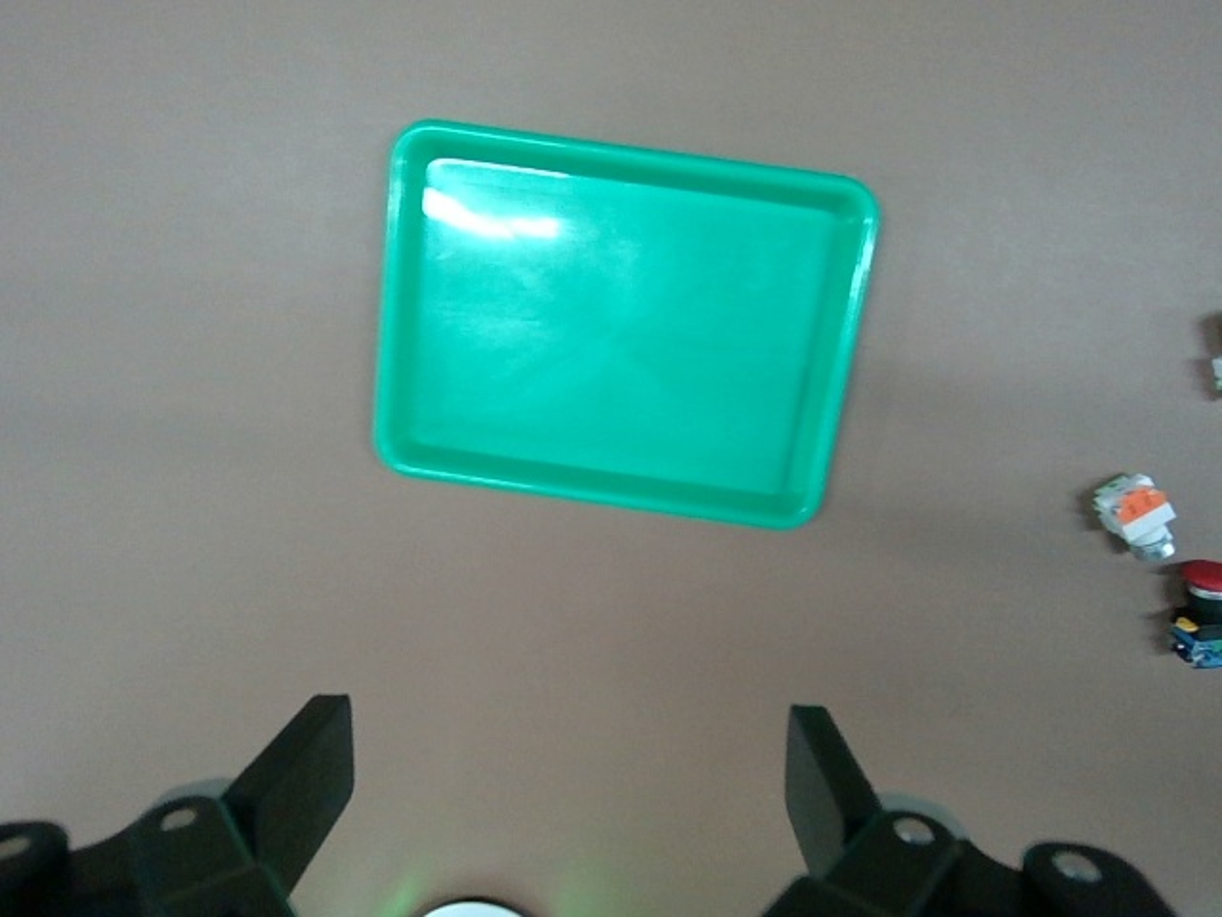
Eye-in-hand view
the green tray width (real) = 33.5 cm
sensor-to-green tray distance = 54.8 cm
